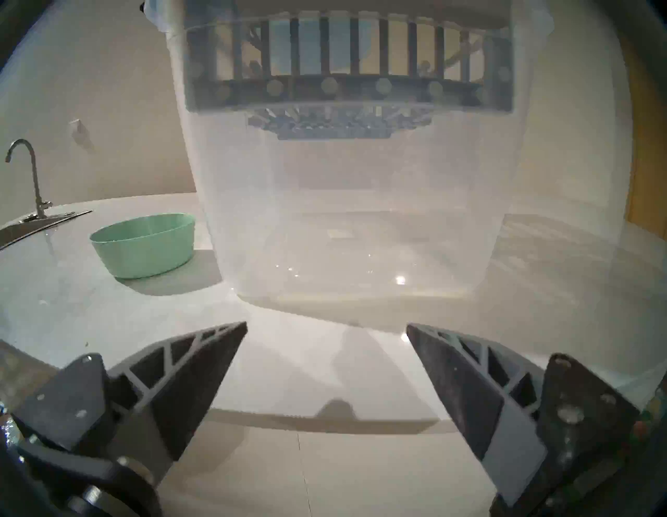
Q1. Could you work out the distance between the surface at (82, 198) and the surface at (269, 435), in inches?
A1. 69.8

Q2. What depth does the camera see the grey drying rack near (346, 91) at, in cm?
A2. 14.4

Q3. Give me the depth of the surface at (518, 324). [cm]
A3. 17.1

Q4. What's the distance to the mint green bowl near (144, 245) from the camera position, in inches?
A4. 9.0

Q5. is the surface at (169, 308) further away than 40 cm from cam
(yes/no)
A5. No.

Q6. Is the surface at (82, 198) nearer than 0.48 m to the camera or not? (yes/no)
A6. No.

